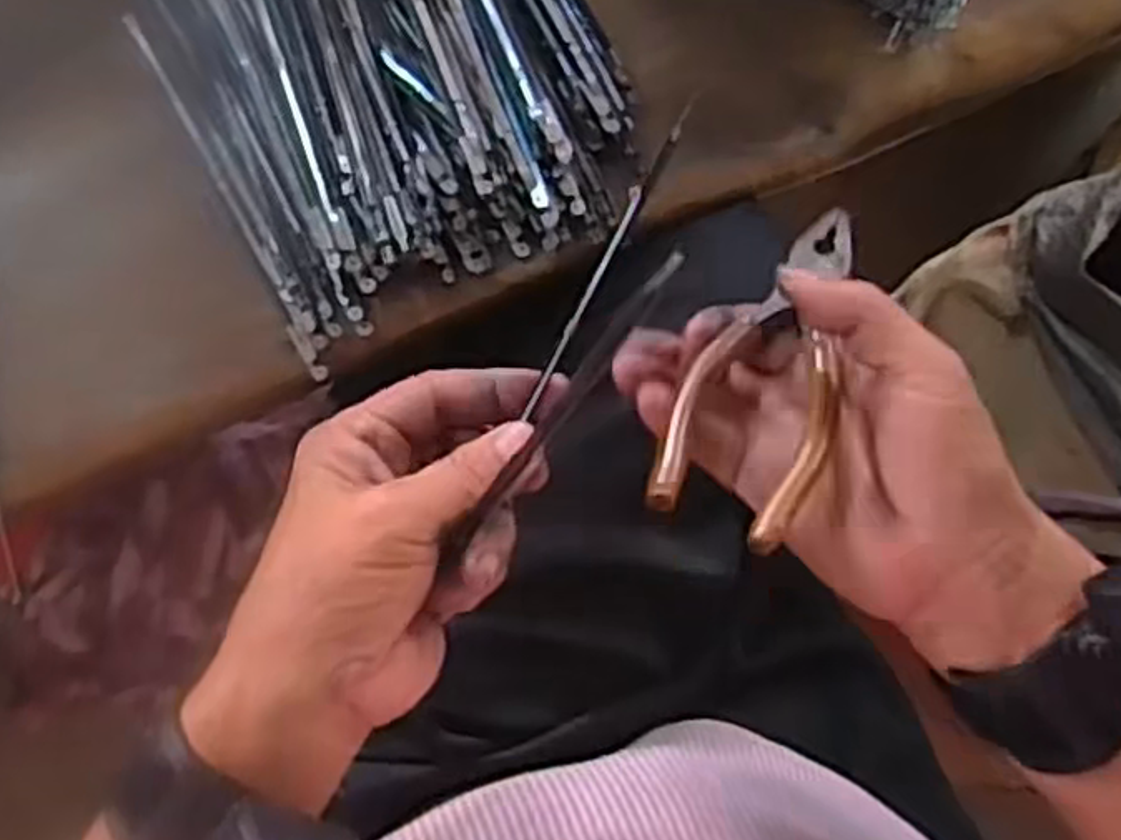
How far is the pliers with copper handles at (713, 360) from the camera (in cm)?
37.5
